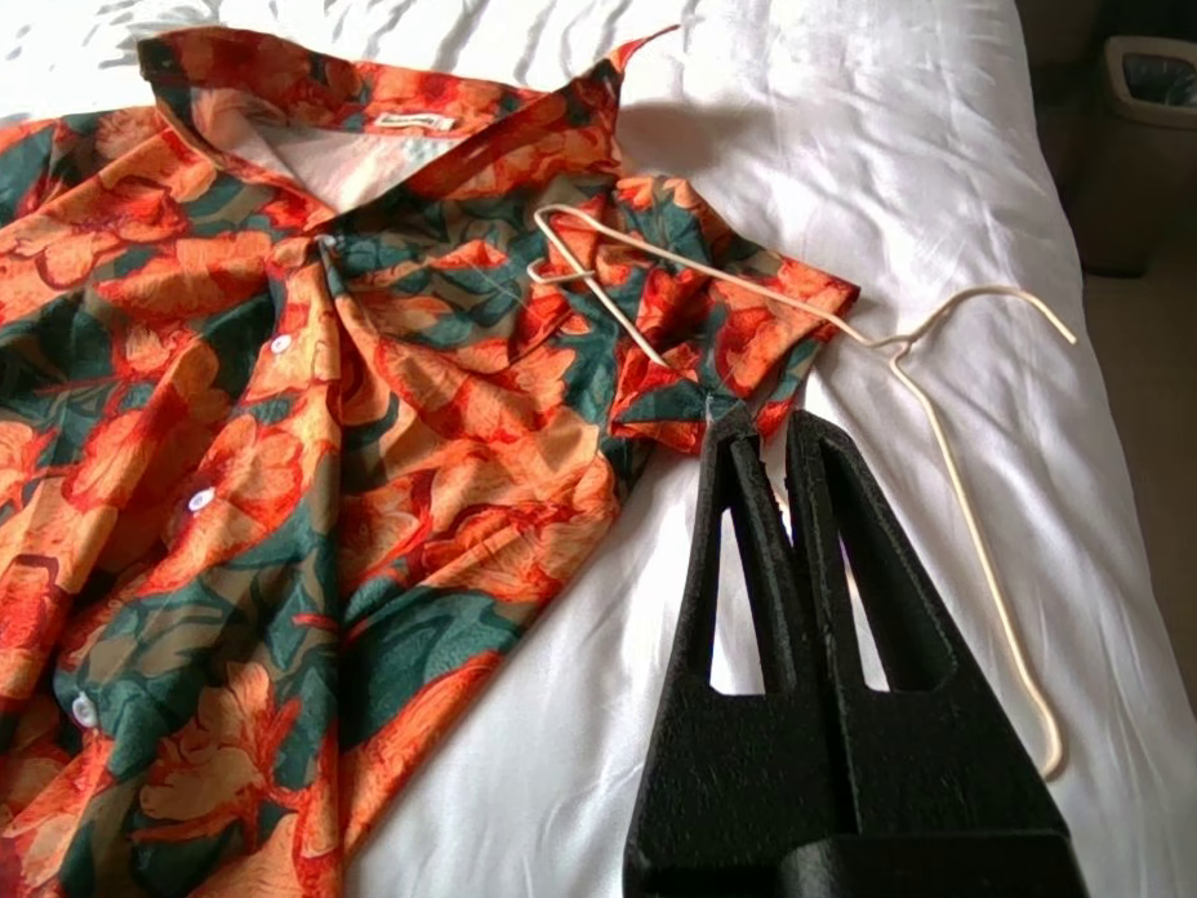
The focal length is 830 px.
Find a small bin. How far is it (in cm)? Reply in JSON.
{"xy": [1165, 98], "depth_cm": 127.7}
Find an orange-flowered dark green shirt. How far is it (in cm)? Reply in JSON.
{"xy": [271, 436], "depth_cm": 41.4}
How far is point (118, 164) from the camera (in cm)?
54.0
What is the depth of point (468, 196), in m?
0.530
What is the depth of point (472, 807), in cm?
31.6
